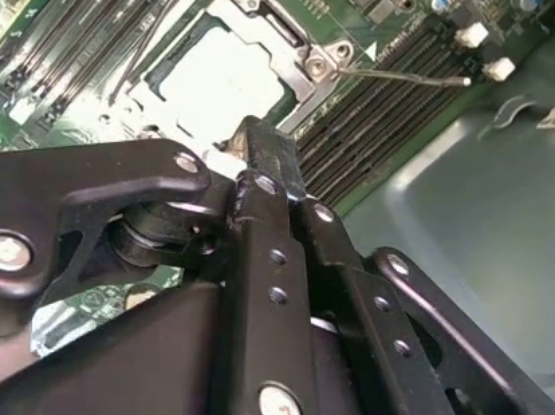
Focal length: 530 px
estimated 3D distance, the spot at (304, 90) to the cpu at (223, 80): 3.6 cm.
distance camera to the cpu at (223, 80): 22.6 cm.
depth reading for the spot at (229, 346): 7.1 cm.
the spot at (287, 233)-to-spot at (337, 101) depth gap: 13.3 cm.
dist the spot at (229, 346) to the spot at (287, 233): 4.4 cm.
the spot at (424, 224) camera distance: 23.7 cm.
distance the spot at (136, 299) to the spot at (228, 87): 12.3 cm.
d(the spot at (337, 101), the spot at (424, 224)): 6.7 cm.
